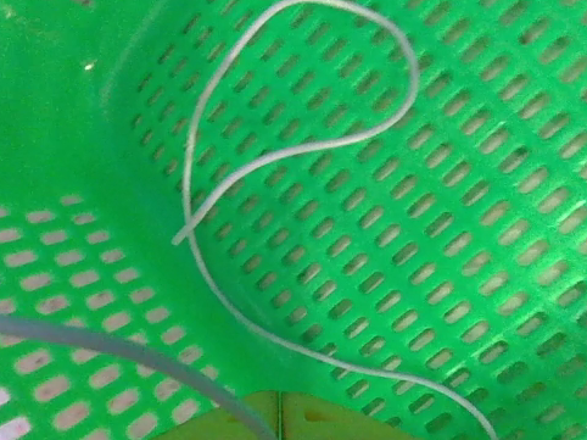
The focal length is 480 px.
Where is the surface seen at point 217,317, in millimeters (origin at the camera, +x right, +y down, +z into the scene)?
(-25, 32, 156)

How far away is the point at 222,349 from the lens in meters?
0.151

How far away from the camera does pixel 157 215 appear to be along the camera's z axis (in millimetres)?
164

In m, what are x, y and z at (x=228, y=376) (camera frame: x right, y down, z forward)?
(-0.020, 0.049, 0.147)

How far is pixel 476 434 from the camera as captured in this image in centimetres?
13.4

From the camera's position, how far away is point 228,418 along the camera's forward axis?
0.077 meters

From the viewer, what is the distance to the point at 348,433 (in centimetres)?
7.2

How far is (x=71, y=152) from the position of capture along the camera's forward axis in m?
0.164

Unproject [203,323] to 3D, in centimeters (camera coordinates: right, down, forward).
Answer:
(-2.9, 3.4, 15.4)

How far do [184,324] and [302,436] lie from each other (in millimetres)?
90

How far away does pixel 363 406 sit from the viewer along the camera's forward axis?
0.471 feet

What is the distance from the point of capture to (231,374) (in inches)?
5.81

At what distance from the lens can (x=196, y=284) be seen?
0.159m

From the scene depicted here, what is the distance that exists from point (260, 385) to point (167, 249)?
0.055 meters
